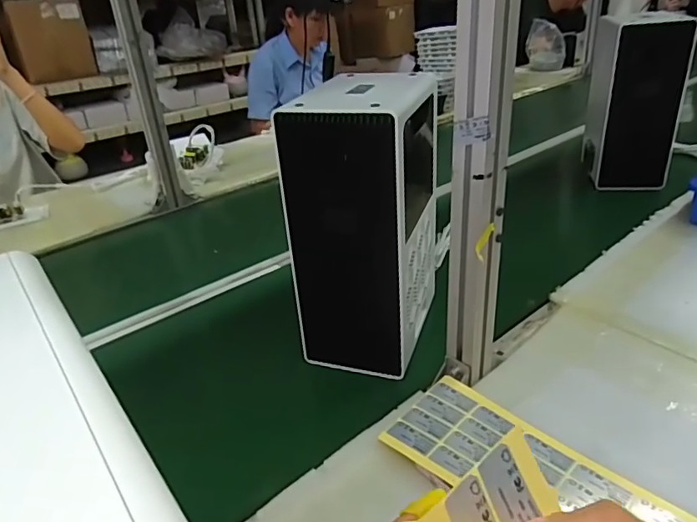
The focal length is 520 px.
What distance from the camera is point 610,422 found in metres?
0.588

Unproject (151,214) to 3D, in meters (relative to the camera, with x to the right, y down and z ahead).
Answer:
(-0.470, -0.110, 1.227)

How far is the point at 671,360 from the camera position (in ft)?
2.108

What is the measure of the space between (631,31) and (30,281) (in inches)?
46.17

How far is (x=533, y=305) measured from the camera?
78.8 centimetres

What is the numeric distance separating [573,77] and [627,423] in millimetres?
2185

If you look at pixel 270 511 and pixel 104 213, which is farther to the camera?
pixel 104 213

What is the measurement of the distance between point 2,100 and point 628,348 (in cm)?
158.6

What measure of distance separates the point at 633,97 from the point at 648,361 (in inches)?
26.73

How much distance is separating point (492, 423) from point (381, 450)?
4.94 inches

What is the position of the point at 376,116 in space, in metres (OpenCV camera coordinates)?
(0.028, -0.147, 0.524)

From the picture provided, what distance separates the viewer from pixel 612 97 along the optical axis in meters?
1.099

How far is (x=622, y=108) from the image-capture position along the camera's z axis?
43.19 inches

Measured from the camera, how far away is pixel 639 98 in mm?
1084

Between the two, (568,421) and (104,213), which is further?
(104,213)

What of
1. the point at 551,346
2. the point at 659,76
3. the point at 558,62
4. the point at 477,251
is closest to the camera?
the point at 477,251

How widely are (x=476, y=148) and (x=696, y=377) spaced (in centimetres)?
39.6

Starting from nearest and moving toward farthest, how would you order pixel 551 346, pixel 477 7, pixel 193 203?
pixel 477 7, pixel 551 346, pixel 193 203

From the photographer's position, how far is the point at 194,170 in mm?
1382

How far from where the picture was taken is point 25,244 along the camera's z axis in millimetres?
1219

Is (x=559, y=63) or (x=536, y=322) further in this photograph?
(x=559, y=63)

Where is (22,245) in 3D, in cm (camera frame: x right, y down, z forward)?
(-77.3, -3.7, 121.7)

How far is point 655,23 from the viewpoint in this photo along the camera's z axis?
1014 mm
